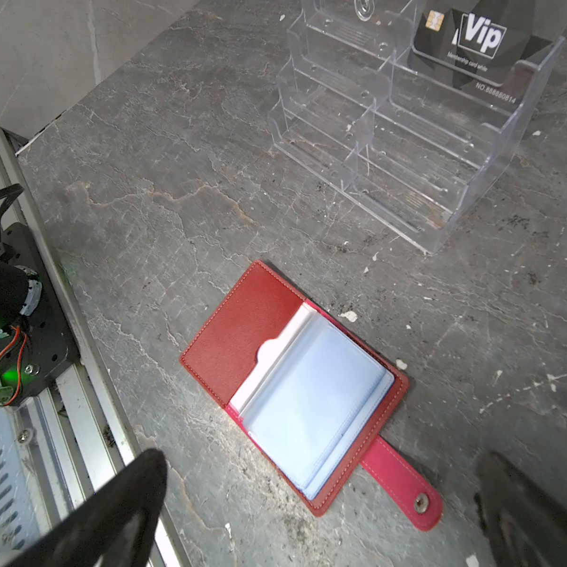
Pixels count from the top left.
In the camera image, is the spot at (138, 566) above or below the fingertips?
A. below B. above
A. below
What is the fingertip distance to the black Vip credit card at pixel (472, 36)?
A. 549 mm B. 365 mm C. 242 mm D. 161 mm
C. 242 mm
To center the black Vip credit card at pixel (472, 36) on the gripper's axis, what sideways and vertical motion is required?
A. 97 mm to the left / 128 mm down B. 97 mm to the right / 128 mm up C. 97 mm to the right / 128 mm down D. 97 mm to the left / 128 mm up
B. 97 mm to the right / 128 mm up
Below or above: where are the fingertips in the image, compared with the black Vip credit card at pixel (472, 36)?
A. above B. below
B. below
